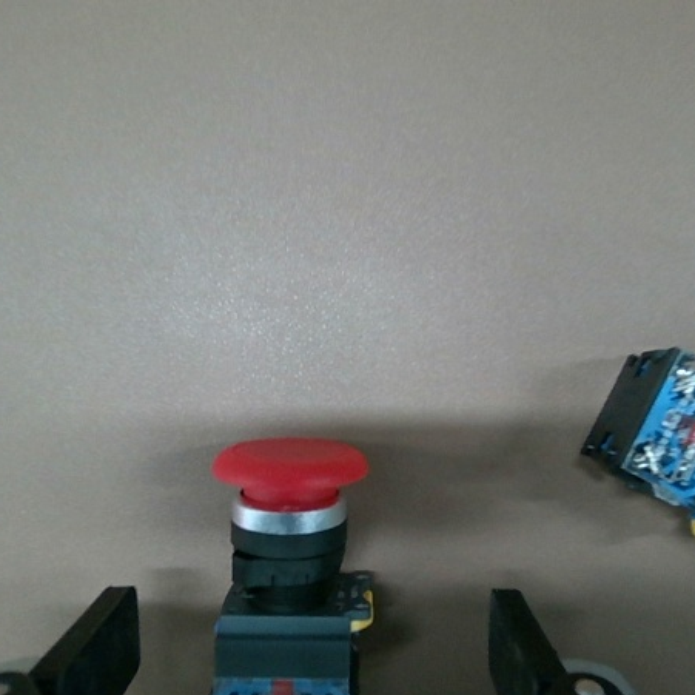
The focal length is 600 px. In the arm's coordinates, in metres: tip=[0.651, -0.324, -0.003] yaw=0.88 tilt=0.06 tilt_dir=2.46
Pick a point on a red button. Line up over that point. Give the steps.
Red button: pixel (287, 532)
Going straight down, the gripper lands at: (315, 602)
Offset right in the image ≈ -0.005 m
Offset up in the image ≈ 0.025 m
Image right, in the arm's axes = (cos(yaw), sin(yaw)) = (cos(0.88), sin(0.88)) = (0.637, 0.771)
Image up, in the arm's axes = (-sin(yaw), cos(yaw)) = (-0.771, 0.637)
Move = offset right × image right + offset up × image up = -0.005 × (0.637, 0.771) + 0.025 × (-0.771, 0.637) = (-0.022, 0.012) m
Goal = tip + move = (0.651, -0.324) + (-0.022, 0.012) = (0.629, -0.312) m
Length of the move = √((-0.022)² + 0.012²) = 0.025 m
Lined up to begin with (within 0.02 m)? 0.025 ≥ 0.02, so no
